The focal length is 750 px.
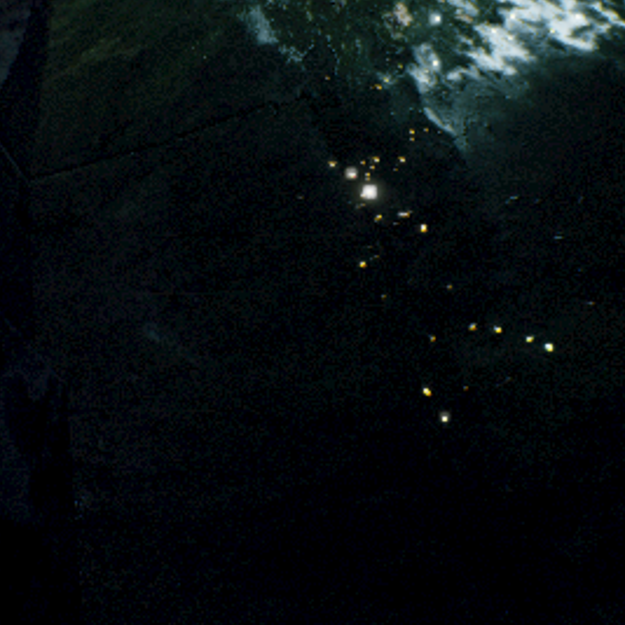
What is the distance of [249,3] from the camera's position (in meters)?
2.10

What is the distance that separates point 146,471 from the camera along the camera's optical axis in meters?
1.29

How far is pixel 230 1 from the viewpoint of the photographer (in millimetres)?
2123

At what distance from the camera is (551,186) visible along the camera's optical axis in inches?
65.1

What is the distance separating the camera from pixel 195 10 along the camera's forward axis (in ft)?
6.98

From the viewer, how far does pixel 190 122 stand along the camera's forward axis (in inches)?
71.9

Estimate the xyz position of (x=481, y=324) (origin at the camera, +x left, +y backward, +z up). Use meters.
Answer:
(-0.30, -1.51, -0.01)

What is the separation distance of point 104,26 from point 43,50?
8.4 inches

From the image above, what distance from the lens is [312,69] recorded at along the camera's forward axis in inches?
80.8

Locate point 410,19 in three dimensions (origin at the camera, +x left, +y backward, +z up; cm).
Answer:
(-27, -207, 82)

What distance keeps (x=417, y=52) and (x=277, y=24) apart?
0.48 m

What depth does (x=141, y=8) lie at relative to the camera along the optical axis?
220 centimetres

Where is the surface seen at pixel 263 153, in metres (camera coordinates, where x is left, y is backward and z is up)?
(0.12, -1.71, 0.37)

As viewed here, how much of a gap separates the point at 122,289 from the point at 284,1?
4.08 ft

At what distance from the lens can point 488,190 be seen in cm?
168
